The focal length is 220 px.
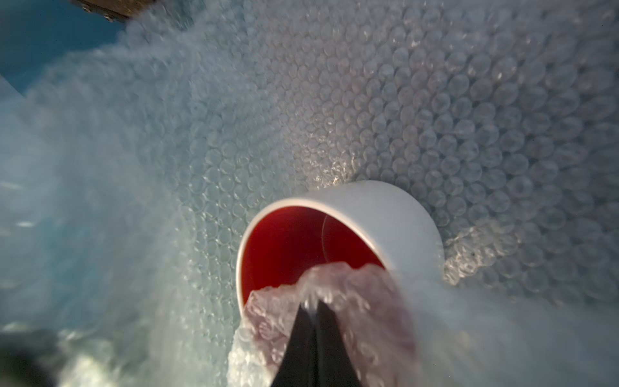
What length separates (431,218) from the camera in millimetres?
130

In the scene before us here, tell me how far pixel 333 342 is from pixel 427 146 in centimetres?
10.8

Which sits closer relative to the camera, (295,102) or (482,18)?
(482,18)

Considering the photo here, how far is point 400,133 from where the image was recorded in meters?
0.134

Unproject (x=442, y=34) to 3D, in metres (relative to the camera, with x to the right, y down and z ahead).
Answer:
(0.072, -0.076, 0.116)

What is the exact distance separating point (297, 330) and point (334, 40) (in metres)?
0.161

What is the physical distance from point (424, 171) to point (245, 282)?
0.387ft

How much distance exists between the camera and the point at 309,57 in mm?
161

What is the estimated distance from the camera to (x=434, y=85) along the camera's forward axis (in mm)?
120

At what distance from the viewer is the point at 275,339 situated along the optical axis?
3.43 inches

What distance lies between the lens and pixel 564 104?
0.095 metres

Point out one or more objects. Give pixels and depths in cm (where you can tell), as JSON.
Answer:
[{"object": "bubble wrap", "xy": [402, 100], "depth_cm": 13.1}, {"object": "mug", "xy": [385, 221]}]

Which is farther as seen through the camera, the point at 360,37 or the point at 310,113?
the point at 310,113

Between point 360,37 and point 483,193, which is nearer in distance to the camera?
point 483,193

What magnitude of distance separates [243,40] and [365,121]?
0.135 meters

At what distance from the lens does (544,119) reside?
9.9cm

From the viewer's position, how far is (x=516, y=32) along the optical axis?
0.101 m

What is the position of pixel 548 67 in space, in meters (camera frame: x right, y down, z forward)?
(0.107, -0.050, 0.096)
